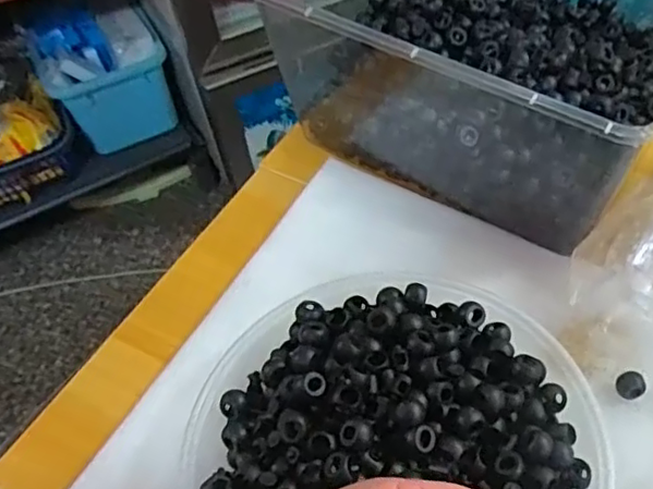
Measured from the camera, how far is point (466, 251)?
0.477 meters

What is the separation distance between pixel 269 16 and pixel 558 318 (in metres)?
0.315

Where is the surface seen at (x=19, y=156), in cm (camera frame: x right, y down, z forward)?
(-48.9, -13.5, 113.2)

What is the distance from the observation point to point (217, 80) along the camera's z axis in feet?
3.362

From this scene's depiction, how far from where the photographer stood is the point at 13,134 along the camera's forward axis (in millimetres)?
1134

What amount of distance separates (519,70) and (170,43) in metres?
0.841

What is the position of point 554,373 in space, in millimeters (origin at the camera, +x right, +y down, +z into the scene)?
(137, 77, 368)

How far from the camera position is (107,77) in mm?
1145

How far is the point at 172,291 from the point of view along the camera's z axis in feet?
1.618

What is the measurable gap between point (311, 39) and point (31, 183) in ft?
2.437

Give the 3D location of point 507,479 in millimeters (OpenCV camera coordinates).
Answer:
(98, 126, 327)

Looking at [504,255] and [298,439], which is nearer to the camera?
[298,439]

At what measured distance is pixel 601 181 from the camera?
0.418m

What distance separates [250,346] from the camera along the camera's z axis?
1.309 feet

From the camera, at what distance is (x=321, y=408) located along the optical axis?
356 millimetres

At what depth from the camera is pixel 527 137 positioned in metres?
0.451

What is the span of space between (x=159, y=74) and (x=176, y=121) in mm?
94

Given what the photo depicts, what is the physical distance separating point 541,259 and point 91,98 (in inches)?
35.44

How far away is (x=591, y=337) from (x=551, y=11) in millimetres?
312
